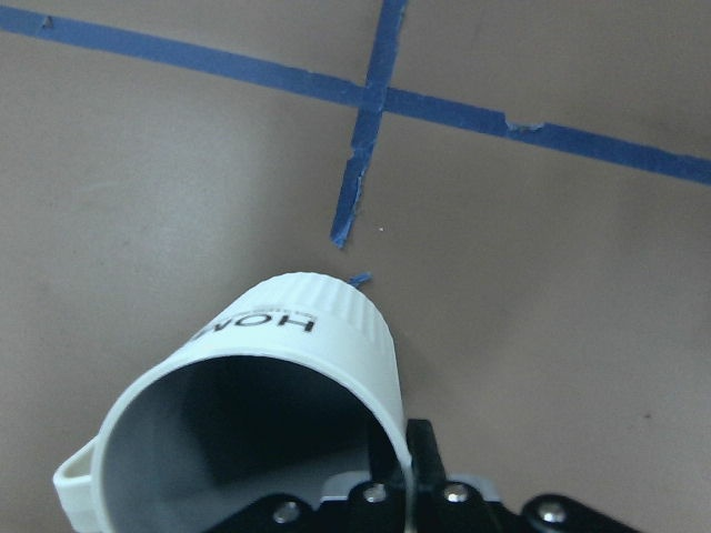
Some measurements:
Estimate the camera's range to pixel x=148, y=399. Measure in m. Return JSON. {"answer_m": 0.162}
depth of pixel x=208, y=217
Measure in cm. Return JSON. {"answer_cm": 22.9}
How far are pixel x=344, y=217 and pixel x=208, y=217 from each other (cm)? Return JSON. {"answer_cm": 6.0}
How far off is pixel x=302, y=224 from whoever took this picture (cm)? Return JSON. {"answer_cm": 22.9}
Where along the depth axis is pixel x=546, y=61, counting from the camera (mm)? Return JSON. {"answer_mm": 213}
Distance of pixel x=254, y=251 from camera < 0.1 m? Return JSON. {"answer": false}
